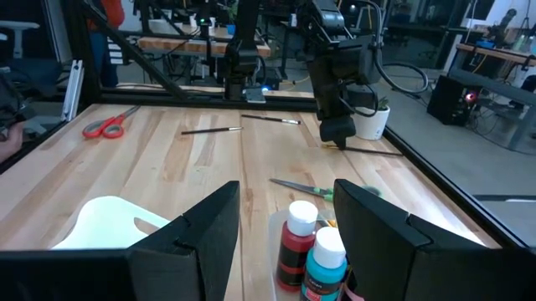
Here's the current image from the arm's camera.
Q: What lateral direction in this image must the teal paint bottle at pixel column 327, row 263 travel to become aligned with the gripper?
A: Left
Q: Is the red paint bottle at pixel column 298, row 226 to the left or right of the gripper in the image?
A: Right
